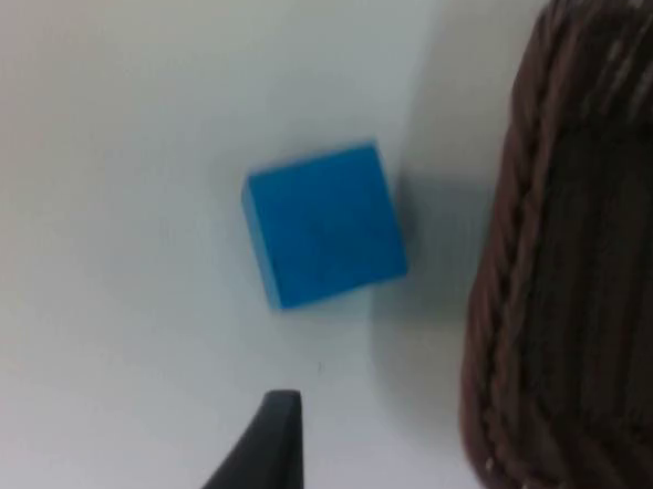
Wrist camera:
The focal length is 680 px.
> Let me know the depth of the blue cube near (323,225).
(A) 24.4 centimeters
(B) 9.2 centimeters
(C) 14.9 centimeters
(A) 24.4 centimeters
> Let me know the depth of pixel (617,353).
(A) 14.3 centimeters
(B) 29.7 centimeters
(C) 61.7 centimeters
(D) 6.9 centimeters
(B) 29.7 centimeters
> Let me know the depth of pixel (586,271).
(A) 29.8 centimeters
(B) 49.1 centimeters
(A) 29.8 centimeters
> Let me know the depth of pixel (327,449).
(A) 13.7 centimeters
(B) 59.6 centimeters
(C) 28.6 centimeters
(C) 28.6 centimeters
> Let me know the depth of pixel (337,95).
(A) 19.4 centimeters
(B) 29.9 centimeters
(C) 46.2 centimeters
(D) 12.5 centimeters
(B) 29.9 centimeters
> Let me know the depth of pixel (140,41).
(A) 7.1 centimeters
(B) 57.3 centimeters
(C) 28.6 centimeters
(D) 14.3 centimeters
(C) 28.6 centimeters
